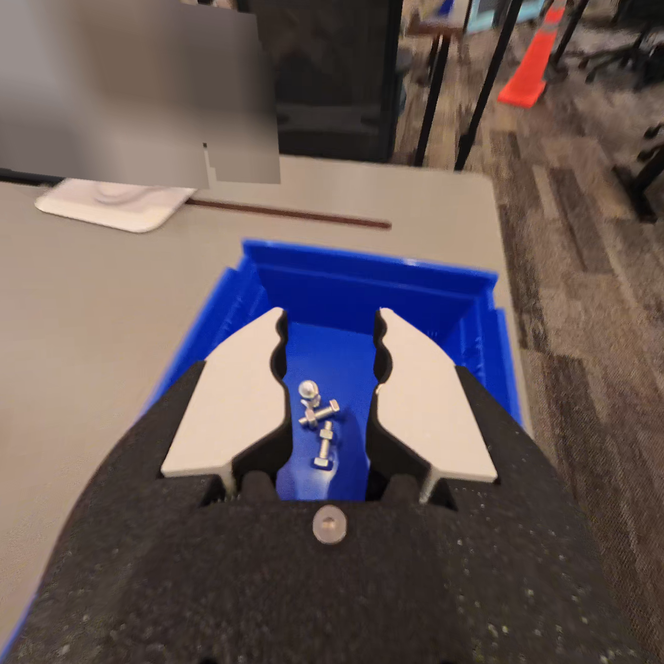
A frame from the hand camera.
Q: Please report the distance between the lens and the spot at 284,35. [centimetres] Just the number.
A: 81.5
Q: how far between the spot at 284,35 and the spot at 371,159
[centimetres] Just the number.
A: 45.8
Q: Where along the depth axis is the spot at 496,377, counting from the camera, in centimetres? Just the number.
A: 18.4
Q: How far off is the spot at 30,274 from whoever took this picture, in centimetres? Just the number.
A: 36.7
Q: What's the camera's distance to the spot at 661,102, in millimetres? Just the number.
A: 2374
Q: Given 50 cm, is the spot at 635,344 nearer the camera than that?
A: No
